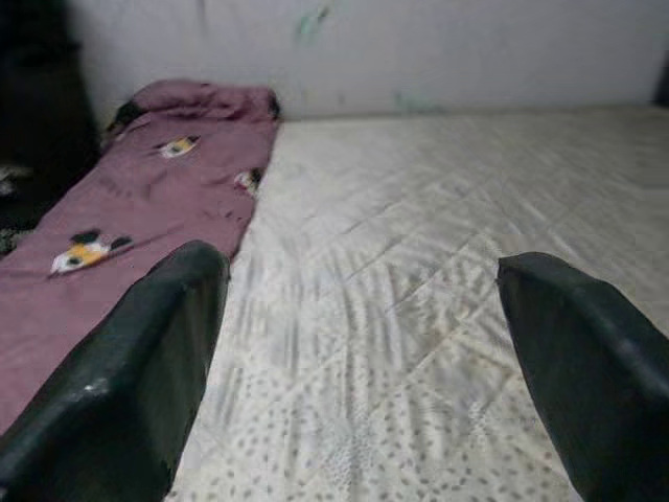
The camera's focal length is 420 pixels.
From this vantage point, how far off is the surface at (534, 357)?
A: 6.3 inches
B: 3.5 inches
B
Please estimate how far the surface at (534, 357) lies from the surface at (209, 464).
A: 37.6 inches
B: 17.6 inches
B
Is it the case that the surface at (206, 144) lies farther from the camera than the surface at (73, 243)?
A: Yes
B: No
A
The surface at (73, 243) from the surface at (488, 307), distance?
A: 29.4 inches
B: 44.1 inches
A
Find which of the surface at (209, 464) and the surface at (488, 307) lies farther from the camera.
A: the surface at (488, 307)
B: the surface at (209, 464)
A
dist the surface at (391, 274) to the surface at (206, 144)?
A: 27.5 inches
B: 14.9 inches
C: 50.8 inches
A
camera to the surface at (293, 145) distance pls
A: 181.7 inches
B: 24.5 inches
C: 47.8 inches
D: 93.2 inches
C
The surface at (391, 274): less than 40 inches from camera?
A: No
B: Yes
B
